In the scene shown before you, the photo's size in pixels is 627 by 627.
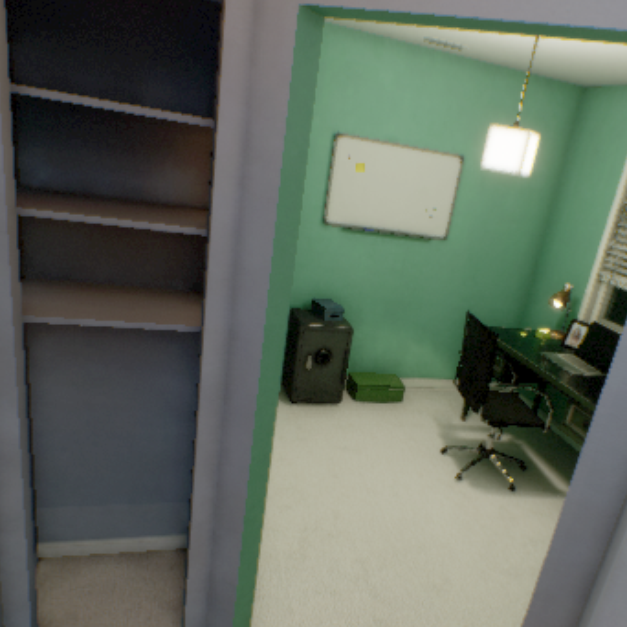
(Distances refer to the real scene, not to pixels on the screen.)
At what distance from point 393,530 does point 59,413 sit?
1.70m

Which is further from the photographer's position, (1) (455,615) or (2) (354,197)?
(2) (354,197)

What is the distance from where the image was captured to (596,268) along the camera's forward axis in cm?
417

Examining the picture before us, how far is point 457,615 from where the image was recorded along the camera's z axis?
2395 mm

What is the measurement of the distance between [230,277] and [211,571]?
1.04m

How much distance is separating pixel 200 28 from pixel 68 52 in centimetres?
42

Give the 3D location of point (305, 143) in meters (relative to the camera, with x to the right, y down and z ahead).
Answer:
(-0.01, -0.44, 1.65)

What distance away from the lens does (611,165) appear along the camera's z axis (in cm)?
415

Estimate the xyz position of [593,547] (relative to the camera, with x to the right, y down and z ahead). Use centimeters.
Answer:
(67, 56, 129)

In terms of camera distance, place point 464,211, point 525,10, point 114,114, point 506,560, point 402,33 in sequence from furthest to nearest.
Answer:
point 464,211
point 402,33
point 506,560
point 114,114
point 525,10

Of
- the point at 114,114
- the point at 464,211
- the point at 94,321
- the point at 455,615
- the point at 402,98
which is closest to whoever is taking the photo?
the point at 94,321

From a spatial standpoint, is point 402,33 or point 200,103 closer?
point 200,103

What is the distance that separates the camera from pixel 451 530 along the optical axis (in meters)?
3.00

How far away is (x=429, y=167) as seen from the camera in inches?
174

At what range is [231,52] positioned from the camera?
5.12 ft

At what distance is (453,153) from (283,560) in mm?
3163

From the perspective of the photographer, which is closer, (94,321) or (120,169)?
(94,321)

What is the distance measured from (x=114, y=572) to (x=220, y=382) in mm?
1233

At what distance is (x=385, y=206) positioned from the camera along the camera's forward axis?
14.5 feet

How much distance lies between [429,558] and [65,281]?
204 cm

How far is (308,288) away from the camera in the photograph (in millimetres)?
4489

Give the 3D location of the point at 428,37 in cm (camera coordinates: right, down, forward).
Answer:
(73, -167, 381)

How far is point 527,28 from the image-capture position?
49.9 inches
